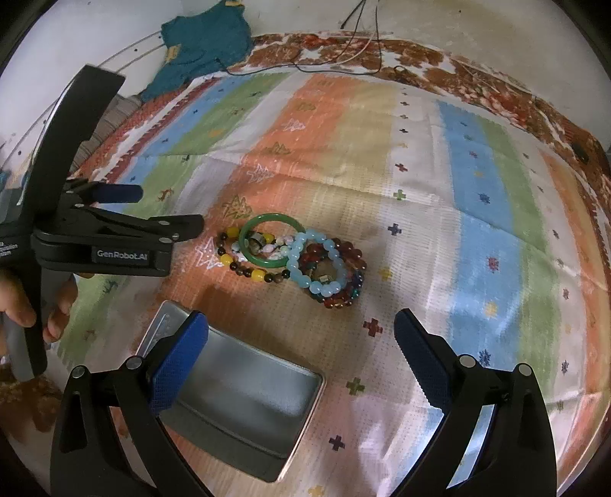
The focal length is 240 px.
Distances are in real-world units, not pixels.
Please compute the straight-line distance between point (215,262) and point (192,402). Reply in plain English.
The distance is about 0.154 metres.
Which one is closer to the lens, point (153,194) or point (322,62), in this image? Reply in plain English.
The nearer one is point (153,194).
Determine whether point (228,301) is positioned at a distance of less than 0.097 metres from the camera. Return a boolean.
False
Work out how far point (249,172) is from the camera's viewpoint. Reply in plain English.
Around 0.317 metres.
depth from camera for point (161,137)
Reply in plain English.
0.409 metres from the camera.
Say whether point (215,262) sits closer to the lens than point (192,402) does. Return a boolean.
False
